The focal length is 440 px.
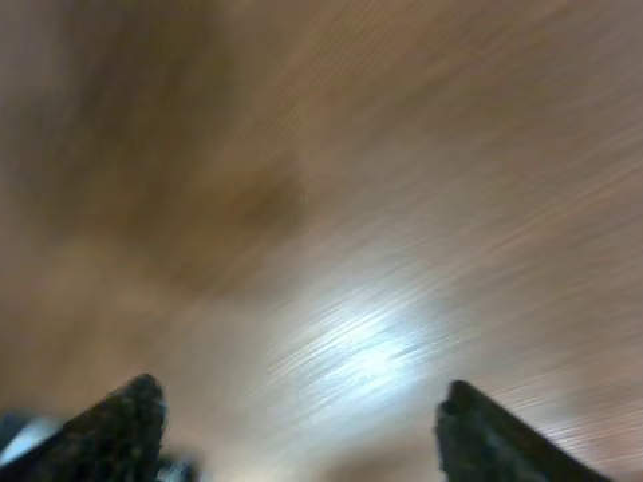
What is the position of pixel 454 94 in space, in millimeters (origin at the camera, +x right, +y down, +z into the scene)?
(46, -50, 151)

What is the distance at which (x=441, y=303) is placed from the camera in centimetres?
19.8

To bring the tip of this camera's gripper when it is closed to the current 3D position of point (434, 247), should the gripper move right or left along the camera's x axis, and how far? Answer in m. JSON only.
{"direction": "right", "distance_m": 0.051}

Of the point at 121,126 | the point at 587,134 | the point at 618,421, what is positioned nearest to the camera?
the point at 587,134

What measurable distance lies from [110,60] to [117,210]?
0.090m

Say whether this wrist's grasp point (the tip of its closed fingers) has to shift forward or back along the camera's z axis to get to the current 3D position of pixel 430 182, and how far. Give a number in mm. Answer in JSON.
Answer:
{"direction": "forward", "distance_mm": 76}

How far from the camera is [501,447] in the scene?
69mm

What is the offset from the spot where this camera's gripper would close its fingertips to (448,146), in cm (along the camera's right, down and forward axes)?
(5.0, -6.9, 6.6)

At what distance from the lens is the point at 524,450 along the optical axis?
0.064 meters

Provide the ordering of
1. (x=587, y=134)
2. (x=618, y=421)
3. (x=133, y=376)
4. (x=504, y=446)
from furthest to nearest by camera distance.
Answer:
1. (x=133, y=376)
2. (x=618, y=421)
3. (x=587, y=134)
4. (x=504, y=446)

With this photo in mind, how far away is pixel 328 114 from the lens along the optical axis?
6.80 inches

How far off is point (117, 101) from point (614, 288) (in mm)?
233

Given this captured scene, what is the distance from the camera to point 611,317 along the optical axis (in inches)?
6.72

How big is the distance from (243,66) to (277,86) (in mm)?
17

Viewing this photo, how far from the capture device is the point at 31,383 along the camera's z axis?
18.55 inches

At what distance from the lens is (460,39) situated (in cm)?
14.2

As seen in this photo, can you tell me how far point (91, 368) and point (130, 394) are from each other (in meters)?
0.361

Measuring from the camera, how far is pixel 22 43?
21.7 centimetres

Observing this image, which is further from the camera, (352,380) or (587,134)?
(352,380)

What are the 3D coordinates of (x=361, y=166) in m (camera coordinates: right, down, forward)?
(0.016, -0.030, 0.179)

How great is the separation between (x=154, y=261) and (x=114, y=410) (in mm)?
206

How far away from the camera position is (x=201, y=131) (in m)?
0.201

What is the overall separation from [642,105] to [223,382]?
27.9 cm

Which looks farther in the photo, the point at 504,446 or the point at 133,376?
the point at 133,376

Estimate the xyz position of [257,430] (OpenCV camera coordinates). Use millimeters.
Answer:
(-47, 141, 321)

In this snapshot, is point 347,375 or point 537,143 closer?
point 537,143

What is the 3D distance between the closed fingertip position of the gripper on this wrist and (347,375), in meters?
0.161
